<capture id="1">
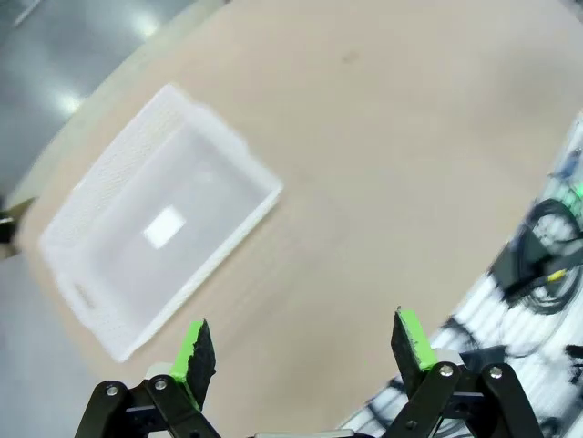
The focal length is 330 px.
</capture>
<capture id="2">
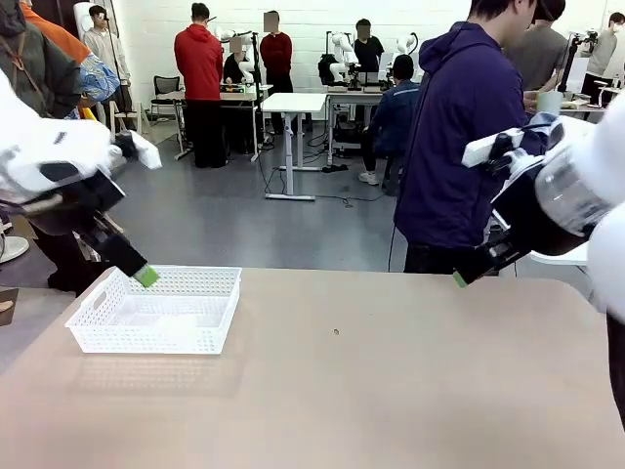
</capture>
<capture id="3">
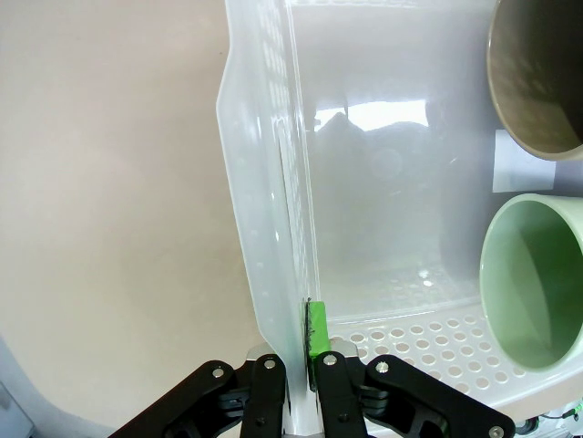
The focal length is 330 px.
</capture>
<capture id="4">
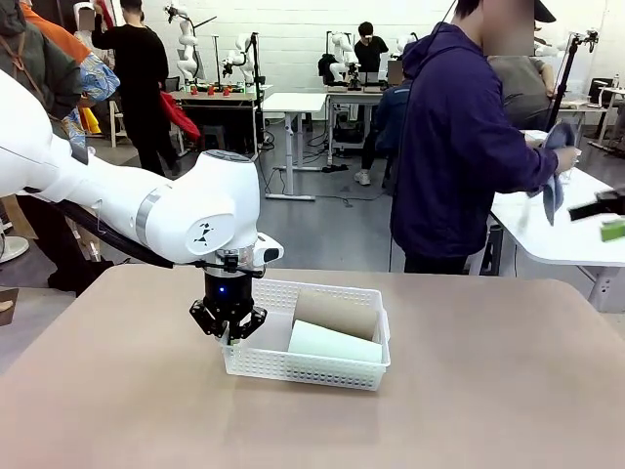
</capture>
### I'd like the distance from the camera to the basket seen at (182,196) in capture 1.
The range from the camera to the basket seen at (182,196) in capture 1 is 43.8 centimetres.

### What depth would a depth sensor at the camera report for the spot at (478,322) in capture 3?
Looking through the camera, the spot at (478,322) in capture 3 is about 19.7 centimetres away.

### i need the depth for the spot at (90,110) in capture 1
From where the picture was taken, the spot at (90,110) in capture 1 is about 139.5 centimetres away.

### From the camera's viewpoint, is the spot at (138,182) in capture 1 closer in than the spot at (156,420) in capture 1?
no

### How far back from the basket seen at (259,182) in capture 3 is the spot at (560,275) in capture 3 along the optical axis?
With the basket seen at (259,182) in capture 3 set to zero depth, the spot at (560,275) in capture 3 sits at 7.7 centimetres.

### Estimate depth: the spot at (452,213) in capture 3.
The range from the camera to the spot at (452,213) in capture 3 is 19.6 centimetres.

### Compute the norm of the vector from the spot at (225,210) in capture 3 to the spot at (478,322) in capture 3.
Measured point to point, the spot at (225,210) in capture 3 and the spot at (478,322) in capture 3 are 18.5 centimetres apart.

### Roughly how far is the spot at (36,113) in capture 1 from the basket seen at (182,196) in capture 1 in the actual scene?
The spot at (36,113) in capture 1 and the basket seen at (182,196) in capture 1 are 176.5 centimetres apart.

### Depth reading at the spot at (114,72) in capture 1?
The spot at (114,72) in capture 1 lies at roughly 141.5 centimetres from the camera.

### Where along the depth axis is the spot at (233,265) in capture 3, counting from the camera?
The camera's distance to the spot at (233,265) in capture 3 comes out to 20.6 centimetres.

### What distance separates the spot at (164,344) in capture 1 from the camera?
Looking through the camera, the spot at (164,344) in capture 1 is about 41.1 centimetres away.

